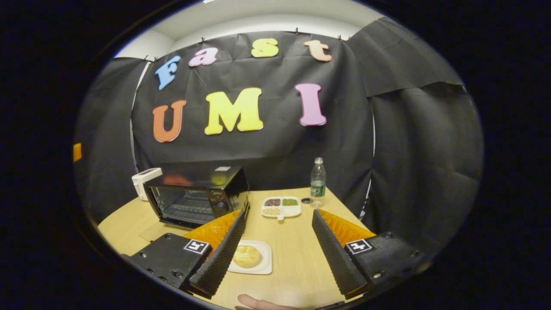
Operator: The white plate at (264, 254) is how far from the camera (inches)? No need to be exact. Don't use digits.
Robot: eleven inches
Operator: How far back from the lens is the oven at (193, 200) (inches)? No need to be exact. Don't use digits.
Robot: nineteen inches
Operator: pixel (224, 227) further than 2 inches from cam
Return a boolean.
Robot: true
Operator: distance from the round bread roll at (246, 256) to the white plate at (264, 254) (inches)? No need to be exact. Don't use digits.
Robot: two inches
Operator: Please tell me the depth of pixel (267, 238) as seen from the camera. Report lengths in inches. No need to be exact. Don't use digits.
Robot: fourteen inches
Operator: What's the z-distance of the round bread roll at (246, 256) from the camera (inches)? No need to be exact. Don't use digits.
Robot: ten inches
